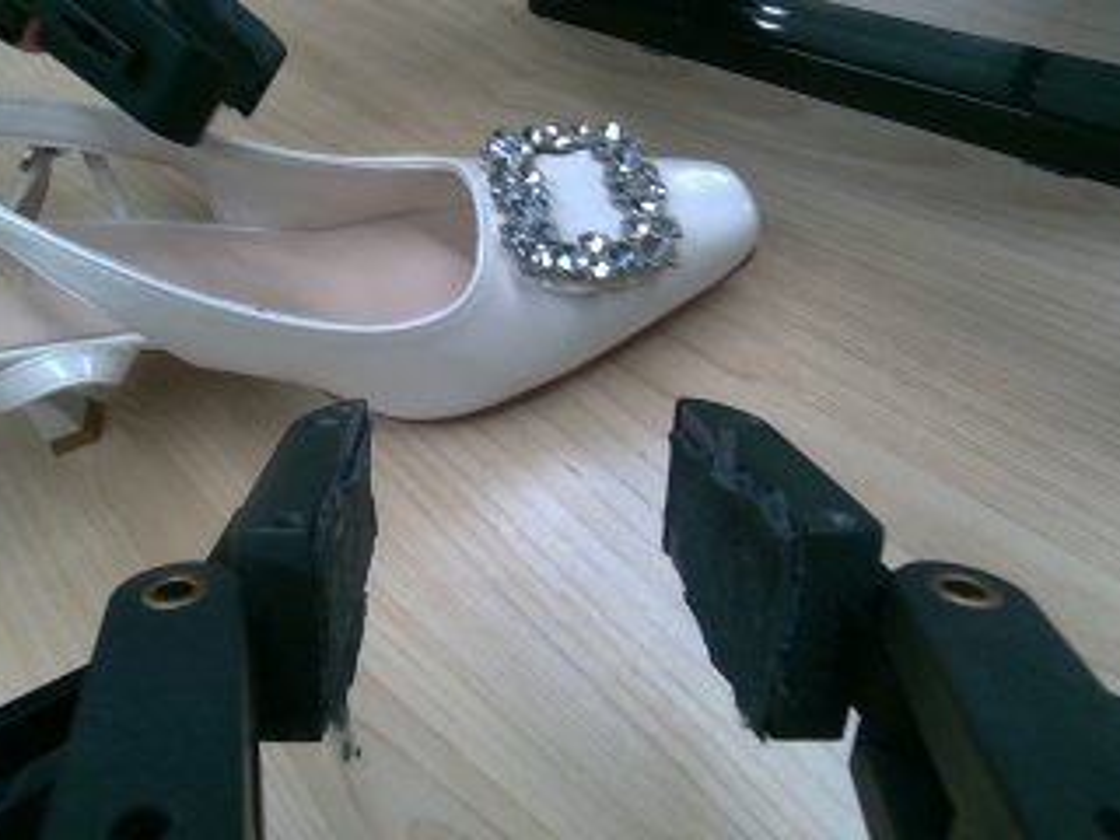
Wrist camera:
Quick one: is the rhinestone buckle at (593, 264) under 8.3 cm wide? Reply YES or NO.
YES
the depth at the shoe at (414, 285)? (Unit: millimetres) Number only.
208
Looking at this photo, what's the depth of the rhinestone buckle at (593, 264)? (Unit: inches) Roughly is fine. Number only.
7
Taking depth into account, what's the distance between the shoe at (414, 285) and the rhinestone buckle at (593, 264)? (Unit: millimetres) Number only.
56
